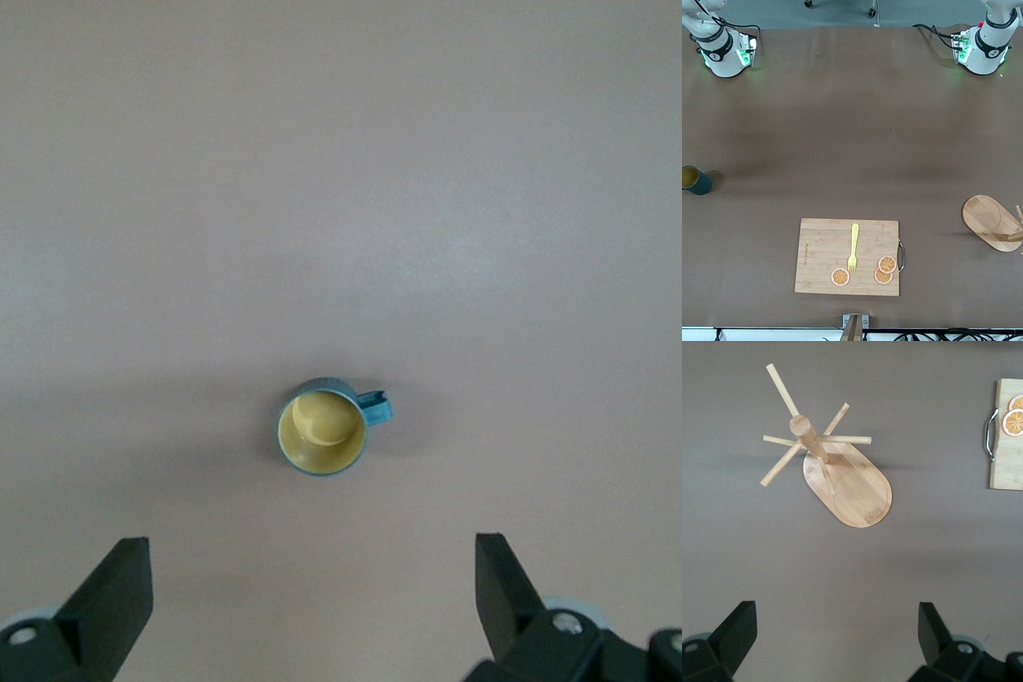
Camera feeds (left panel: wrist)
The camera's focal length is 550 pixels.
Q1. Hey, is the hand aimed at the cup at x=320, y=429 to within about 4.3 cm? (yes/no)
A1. no

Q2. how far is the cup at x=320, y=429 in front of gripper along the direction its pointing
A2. Approximately 16.1 in.

